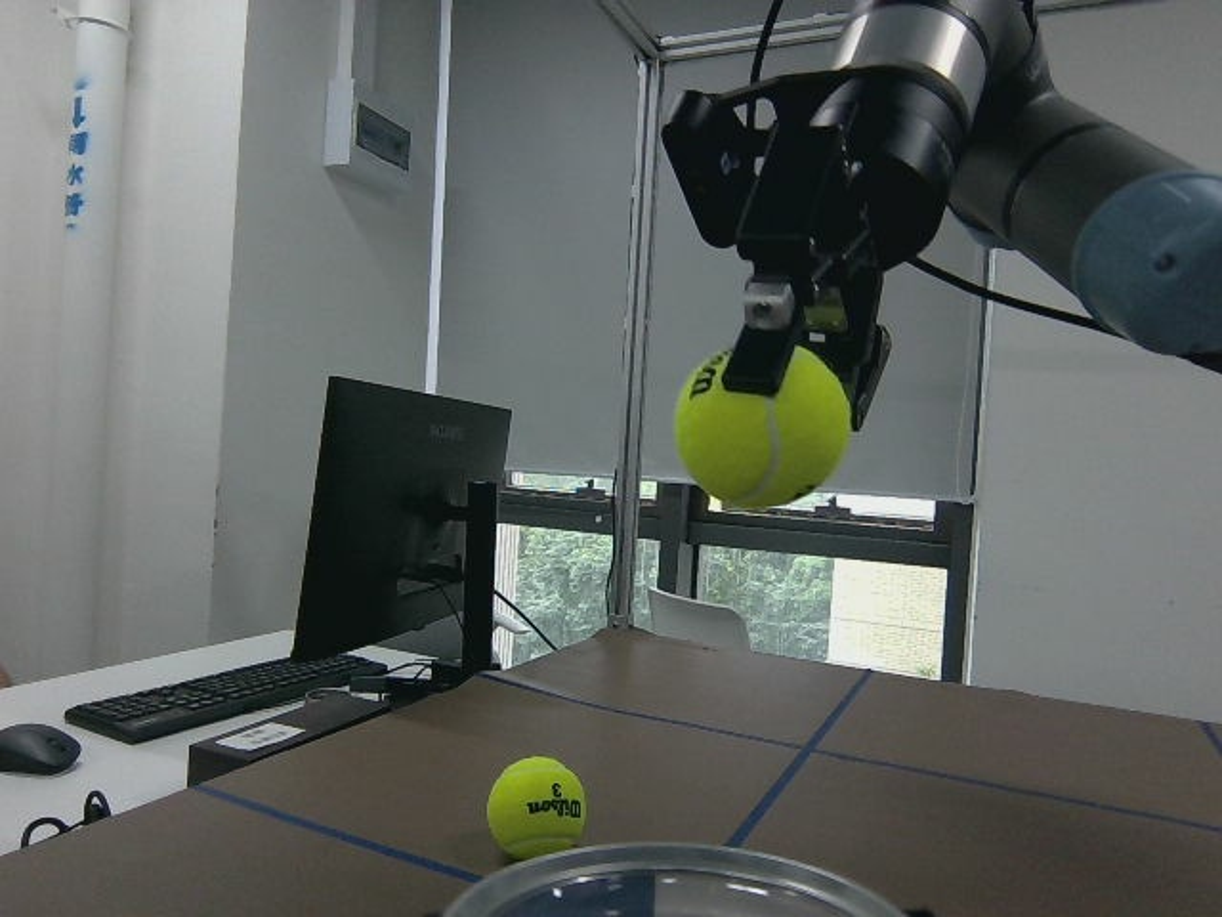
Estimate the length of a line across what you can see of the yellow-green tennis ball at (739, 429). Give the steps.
Physical size ≈ 6.6 cm
Edge pixels: (676, 433), (848, 424)
Size in the image = √((848 − 676)² + (433 − 424)²) = 172 px
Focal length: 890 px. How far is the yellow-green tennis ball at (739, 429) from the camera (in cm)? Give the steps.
Depth = focal length × physical size ÷ size in the image = 890 × 6.6 ÷ 172 = 34.2 cm
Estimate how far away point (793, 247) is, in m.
0.314
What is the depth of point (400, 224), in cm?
275.1
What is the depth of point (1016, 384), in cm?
223.0
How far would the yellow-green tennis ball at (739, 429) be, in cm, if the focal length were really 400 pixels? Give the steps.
Depth = focal length × physical size ÷ size in the image = 400 × 6.6 ÷ 172 = 15.3 cm
